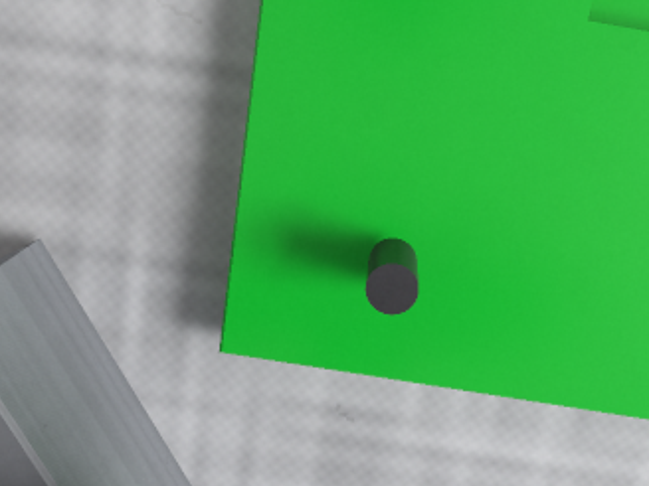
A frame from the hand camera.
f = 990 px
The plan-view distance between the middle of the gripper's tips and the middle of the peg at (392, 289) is 0.036 metres.
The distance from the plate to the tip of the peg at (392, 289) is 0.016 metres.
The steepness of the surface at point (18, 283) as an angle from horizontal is 90 deg.
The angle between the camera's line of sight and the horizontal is 75 deg.
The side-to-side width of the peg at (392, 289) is 0.008 metres.
